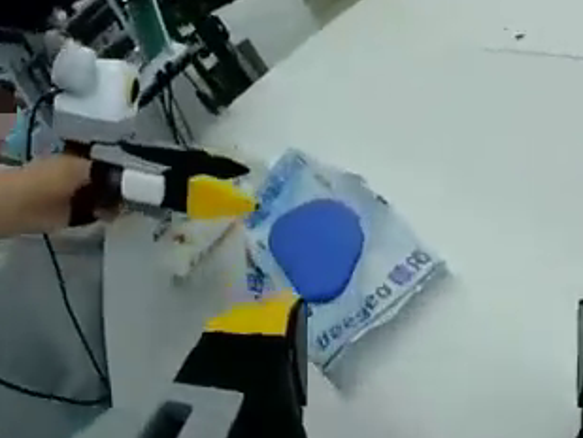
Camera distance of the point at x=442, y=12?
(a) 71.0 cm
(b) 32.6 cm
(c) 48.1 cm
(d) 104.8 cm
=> (c)
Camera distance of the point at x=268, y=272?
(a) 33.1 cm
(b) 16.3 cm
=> (a)
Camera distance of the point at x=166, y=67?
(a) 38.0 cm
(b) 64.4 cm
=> (b)
